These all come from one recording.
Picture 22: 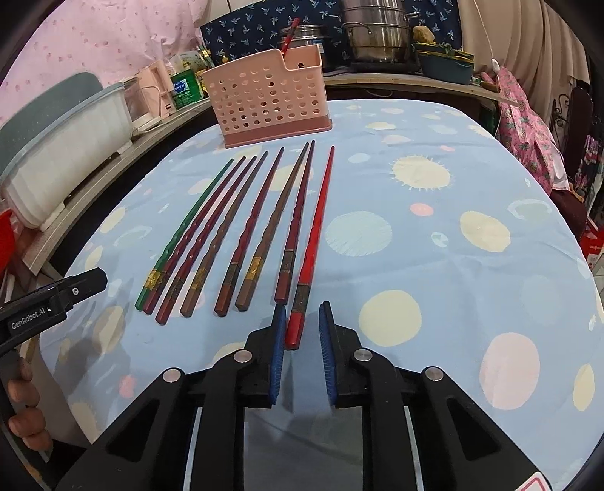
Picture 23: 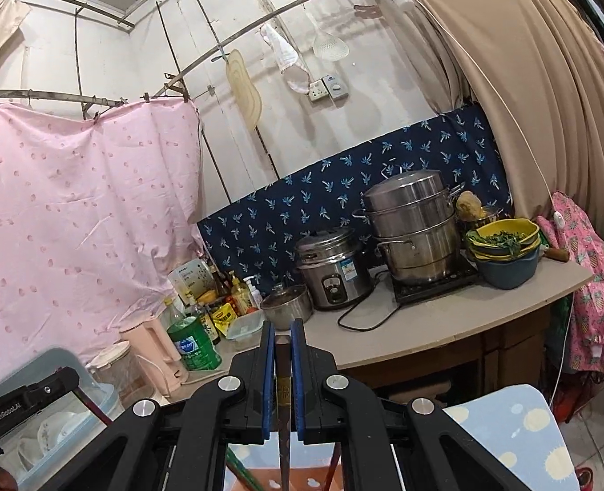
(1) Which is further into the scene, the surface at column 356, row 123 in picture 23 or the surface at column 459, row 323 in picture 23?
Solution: The surface at column 356, row 123 in picture 23.
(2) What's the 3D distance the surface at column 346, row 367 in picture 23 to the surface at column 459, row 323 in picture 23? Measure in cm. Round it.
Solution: About 31 centimeters.
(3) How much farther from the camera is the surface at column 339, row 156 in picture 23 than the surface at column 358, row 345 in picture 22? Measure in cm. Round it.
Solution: 101 centimeters.
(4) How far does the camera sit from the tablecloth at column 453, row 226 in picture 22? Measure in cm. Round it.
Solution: About 15 centimeters.
